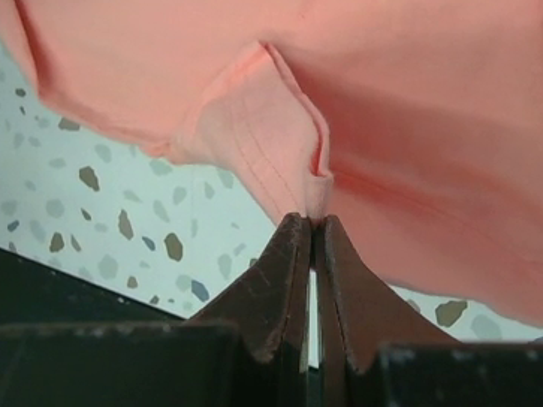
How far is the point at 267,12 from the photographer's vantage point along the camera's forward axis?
296 millimetres

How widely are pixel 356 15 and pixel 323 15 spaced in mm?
18

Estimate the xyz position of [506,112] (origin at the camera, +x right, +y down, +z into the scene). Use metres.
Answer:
(0.103, -0.040, 0.249)

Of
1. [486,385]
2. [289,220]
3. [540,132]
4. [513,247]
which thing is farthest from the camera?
[513,247]

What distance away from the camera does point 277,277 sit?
0.101 meters

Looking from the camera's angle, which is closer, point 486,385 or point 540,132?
point 486,385

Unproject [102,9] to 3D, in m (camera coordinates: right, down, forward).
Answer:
(-0.101, -0.116, 0.352)

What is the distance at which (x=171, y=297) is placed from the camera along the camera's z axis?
1.314ft

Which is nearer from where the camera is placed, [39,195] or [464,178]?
[464,178]

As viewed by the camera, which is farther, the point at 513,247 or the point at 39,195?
the point at 39,195

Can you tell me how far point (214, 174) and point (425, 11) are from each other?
0.155 meters

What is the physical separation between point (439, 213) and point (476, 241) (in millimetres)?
22

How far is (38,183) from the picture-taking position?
434 millimetres

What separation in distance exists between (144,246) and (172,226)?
0.102 ft

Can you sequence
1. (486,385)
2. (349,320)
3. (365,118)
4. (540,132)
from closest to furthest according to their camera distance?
(486,385)
(349,320)
(540,132)
(365,118)

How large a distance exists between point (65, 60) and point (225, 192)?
0.451 feet

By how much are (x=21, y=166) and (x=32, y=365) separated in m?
0.437

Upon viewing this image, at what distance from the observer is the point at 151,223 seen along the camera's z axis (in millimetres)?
389

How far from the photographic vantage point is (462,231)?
273mm

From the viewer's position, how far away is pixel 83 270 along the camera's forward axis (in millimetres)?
438

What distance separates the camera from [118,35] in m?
0.351

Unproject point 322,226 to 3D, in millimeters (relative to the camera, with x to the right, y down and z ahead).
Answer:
(12, 5, 133)

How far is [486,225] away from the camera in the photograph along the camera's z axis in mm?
269
